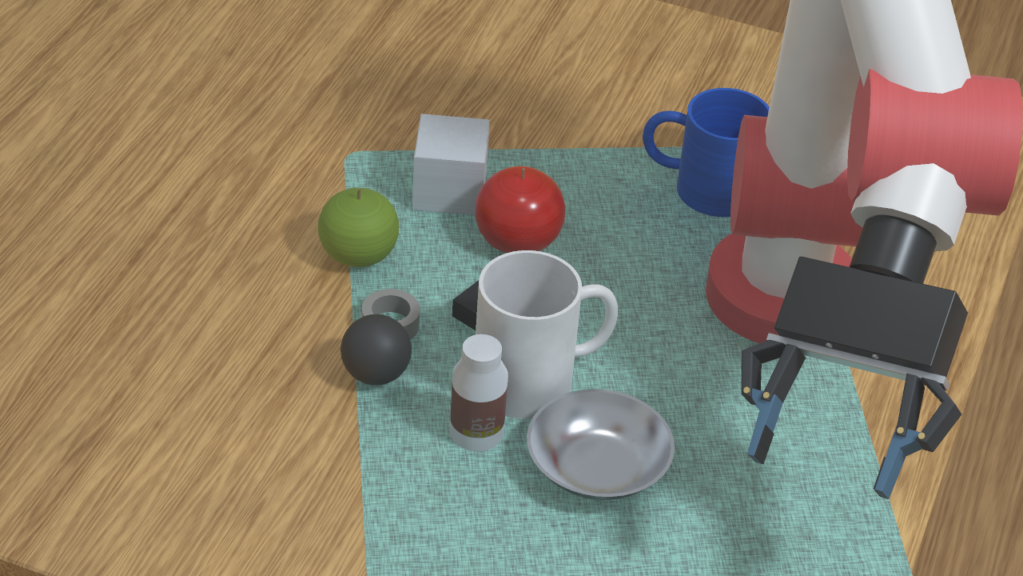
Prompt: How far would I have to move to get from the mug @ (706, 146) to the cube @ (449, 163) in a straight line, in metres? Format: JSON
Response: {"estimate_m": 0.22}

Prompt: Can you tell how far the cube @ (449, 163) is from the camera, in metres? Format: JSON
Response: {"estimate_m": 1.81}

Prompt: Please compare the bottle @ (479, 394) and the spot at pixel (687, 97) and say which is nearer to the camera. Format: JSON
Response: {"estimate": "bottle @ (479, 394)"}

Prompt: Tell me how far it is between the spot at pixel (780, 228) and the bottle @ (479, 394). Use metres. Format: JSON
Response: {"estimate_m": 0.28}

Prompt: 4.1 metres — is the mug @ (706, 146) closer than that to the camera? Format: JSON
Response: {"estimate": true}

